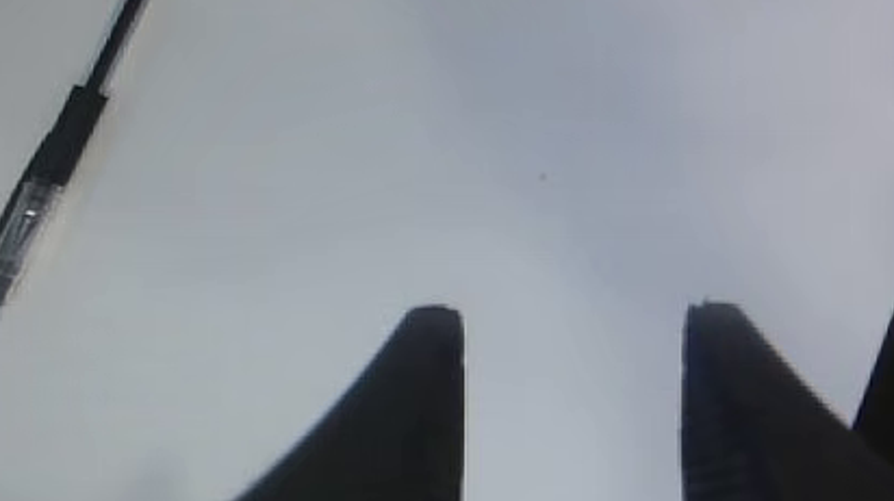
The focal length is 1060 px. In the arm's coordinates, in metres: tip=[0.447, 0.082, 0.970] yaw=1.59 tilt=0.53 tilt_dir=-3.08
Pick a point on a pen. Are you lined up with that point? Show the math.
Pen: pixel (48, 170)
Going straight down, the gripper lands at: (582, 316)
Gap right in the image ~ -0.158 m
Gap up in the image ~ 0.043 m
Image right, in the arm's axes = (cos(yaw), sin(yaw)) = (cos(1.59), sin(1.59)) = (-0.019, 1.000)
Image up, in the arm's axes = (-sin(yaw), cos(yaw)) = (-1.000, -0.019)
Move = gap right * image right + gap up * image up = -0.158 * (-0.019, 1.000) + 0.043 * (-1.000, -0.019) = (-0.040, -0.159) m
Target = tip + move = (0.447, 0.082) + (-0.040, -0.159) = (0.407, -0.077) m
Length of the move = sqrt((-0.040)**2 + (-0.159)**2) = 0.164 m
Lined up (within 0.02 m)? 0.164 >= 0.02, so no
